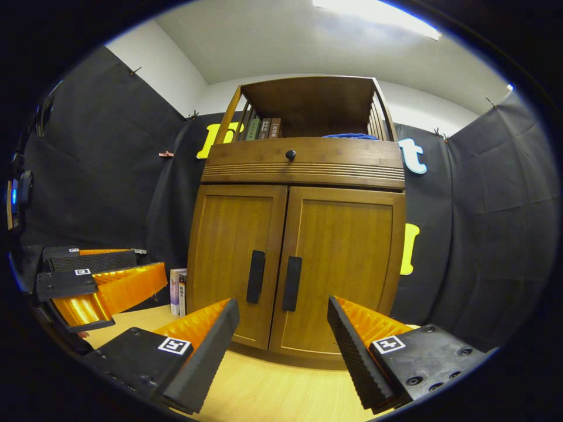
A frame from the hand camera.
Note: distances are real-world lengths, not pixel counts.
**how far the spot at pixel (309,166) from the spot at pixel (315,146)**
Approx. 7.8 cm

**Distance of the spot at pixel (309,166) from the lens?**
Approx. 51.1 cm

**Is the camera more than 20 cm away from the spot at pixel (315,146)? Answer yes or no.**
Yes

